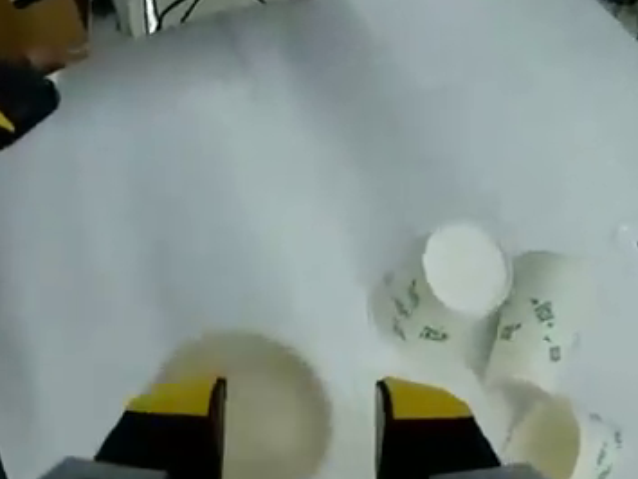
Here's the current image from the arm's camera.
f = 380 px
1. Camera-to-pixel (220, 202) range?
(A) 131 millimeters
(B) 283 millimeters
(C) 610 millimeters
(B)
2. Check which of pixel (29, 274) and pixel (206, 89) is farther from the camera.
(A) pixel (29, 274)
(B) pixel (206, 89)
(B)
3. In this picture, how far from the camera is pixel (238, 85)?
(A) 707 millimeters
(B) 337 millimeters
(B)
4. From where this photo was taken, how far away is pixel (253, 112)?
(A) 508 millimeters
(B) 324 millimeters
(B)
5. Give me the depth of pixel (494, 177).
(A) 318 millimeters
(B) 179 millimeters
(A)
